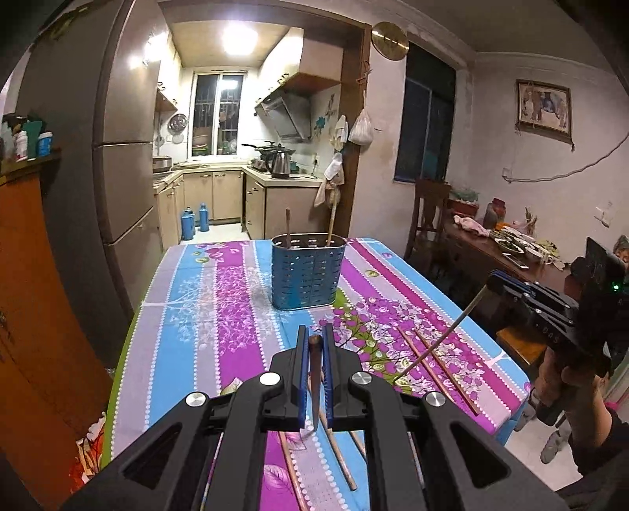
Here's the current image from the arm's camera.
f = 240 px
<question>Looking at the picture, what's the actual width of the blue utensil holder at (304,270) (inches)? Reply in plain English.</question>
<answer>The true width of the blue utensil holder at (304,270) is 5.5 inches.</answer>
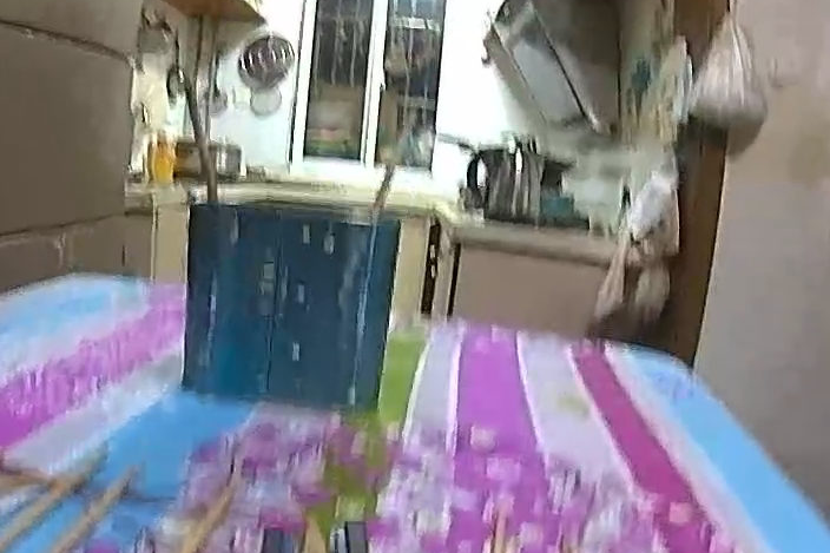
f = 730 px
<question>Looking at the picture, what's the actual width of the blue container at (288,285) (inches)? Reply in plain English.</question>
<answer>The true width of the blue container at (288,285) is 5.7 inches.</answer>
